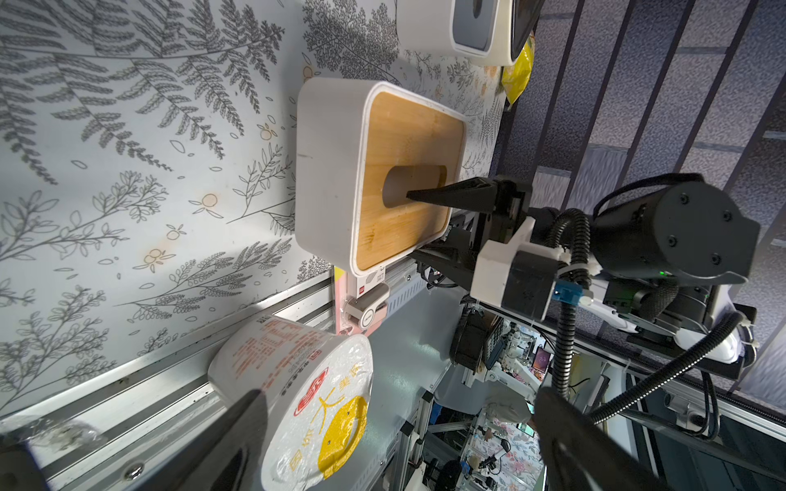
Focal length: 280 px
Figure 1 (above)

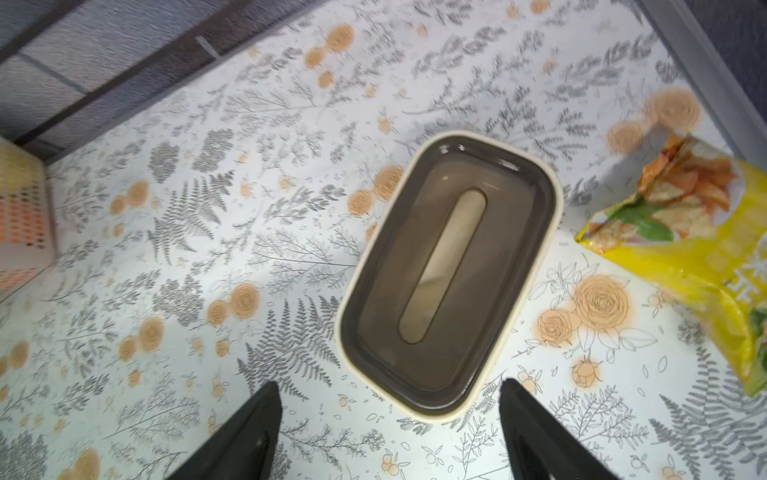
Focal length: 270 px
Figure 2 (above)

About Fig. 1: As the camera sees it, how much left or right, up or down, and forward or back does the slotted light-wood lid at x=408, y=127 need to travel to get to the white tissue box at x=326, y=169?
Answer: Left by 2.1 inches; down by 1.3 inches; back by 0.8 inches.
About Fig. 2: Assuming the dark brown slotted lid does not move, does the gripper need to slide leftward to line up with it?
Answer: No.
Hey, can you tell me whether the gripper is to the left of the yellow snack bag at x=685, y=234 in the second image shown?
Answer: Yes.
